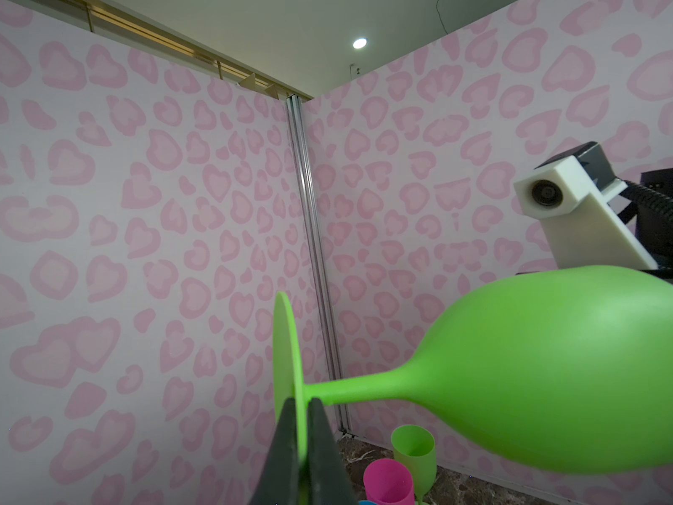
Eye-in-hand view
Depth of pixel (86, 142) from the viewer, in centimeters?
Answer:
37.9 cm
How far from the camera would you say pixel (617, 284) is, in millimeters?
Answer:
133 mm
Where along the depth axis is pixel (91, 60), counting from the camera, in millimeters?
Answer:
395 mm
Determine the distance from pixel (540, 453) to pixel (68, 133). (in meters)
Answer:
0.571 m
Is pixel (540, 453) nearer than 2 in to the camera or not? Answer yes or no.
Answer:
no
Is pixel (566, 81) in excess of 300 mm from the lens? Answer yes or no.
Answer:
yes
